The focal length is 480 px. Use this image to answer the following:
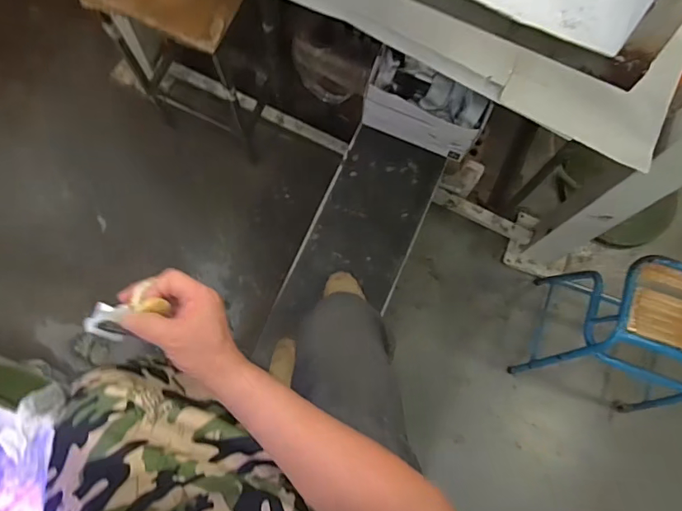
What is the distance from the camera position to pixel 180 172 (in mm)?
1574

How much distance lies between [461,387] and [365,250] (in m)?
0.59

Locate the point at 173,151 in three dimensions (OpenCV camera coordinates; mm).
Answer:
(-537, -328, 1586)

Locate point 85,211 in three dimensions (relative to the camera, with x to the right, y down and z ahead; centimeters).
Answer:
(-80.7, -13.3, 154.7)

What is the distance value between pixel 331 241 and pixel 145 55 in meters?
0.86

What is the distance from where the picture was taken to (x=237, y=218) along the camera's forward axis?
1.56 metres

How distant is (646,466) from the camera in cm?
149.5

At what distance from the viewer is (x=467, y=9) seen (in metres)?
0.47

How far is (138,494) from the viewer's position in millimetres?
531

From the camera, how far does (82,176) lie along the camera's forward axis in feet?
5.17

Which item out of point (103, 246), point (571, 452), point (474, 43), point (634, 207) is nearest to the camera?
point (474, 43)

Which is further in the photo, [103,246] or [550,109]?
[103,246]

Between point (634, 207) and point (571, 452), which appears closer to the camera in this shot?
point (634, 207)

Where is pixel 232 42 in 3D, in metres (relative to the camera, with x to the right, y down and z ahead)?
(-0.302, -0.590, 1.414)

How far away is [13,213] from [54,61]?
51.5 centimetres

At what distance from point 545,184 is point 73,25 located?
5.398 feet

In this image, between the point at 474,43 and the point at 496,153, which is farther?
the point at 496,153

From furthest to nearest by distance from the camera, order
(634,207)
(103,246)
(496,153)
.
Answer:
(496,153) > (103,246) > (634,207)

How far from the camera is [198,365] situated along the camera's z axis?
0.45 m

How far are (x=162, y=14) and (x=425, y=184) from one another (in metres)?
0.71

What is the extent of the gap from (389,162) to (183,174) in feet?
2.27

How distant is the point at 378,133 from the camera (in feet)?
4.26

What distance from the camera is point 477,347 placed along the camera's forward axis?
4.793 feet
